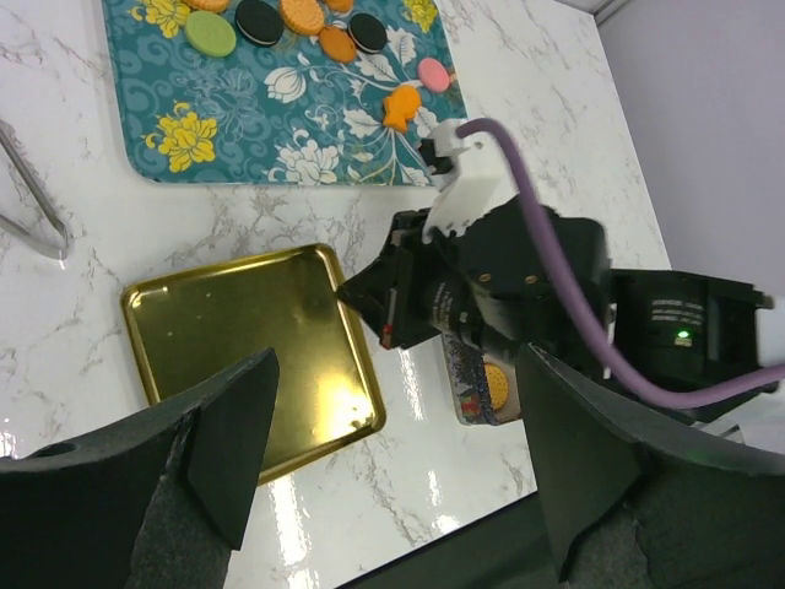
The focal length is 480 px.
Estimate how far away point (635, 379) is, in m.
0.21
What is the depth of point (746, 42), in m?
0.71
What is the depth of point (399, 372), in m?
0.47
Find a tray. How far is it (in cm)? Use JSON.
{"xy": [244, 111], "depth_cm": 44.5}
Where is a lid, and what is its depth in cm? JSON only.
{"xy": [244, 344], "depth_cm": 39.8}
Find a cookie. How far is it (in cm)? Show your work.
Pixel: (302, 20)
Edges: (282, 17), (324, 17)
Apparent size = 324 − 282 = 42 px
Real size ≈ 4.5 cm
Depth = focal length × real size ÷ apparent size = 480 × 4.5 ÷ 42 = 51.4 cm
